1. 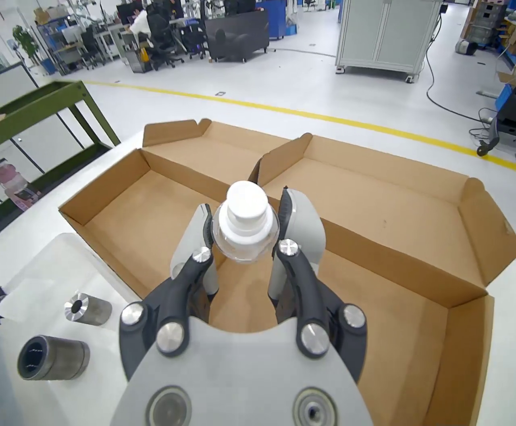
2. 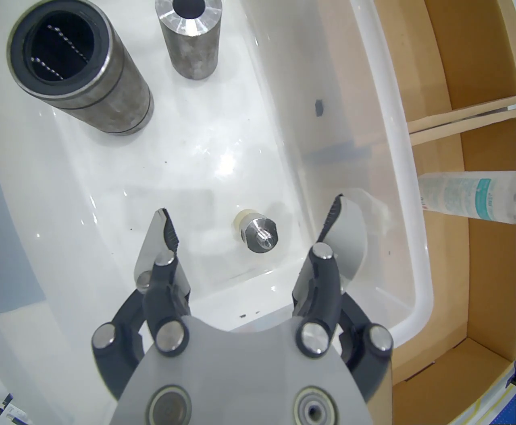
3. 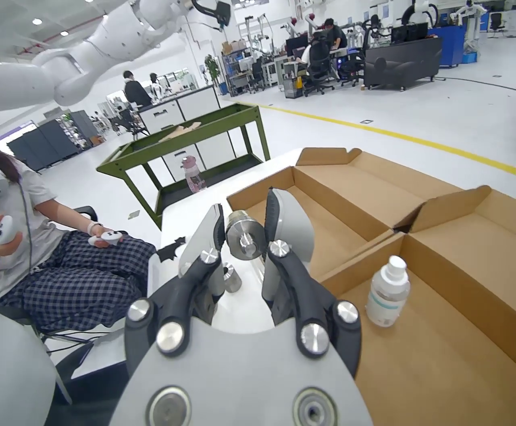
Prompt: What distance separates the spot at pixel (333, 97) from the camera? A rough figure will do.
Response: 138 inches

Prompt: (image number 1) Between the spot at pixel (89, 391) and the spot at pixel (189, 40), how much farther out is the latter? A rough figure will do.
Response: 144 inches

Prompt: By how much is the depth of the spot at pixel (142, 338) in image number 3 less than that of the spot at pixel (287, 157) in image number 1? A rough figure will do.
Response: 13 inches

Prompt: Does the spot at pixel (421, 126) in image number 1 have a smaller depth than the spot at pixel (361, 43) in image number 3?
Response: yep

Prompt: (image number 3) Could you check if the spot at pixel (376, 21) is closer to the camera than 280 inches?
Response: yep

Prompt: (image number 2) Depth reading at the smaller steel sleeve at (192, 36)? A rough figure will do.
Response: 4 inches

